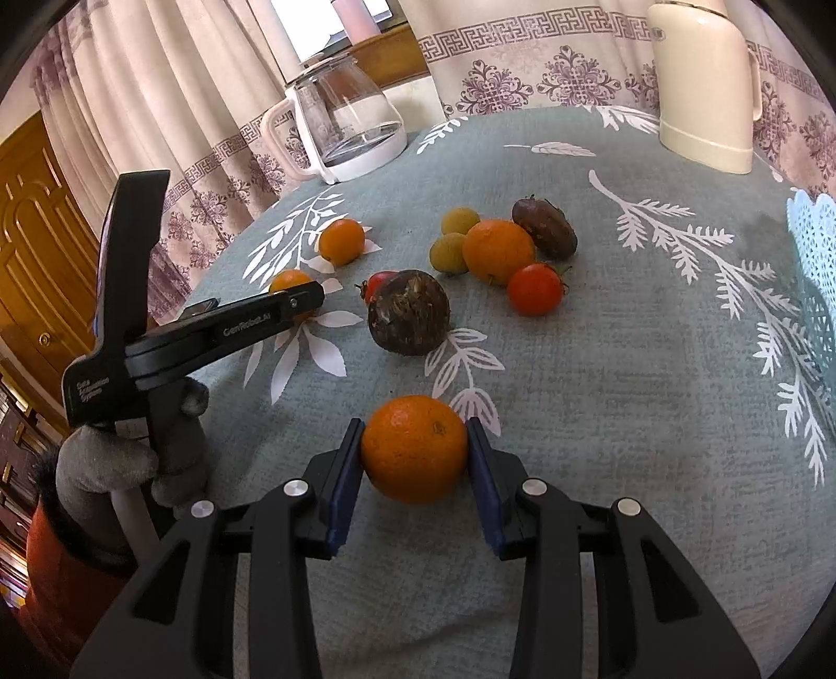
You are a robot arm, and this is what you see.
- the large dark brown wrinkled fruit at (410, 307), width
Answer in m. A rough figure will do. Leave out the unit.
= 0.04
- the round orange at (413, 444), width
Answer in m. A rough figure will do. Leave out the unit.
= 0.04
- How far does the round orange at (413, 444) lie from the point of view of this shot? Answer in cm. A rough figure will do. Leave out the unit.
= 10
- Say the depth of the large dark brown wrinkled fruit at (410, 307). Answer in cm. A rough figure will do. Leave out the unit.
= 15
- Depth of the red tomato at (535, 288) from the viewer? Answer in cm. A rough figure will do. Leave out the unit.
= 14
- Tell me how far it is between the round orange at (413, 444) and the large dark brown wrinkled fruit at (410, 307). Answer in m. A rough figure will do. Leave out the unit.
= 0.07
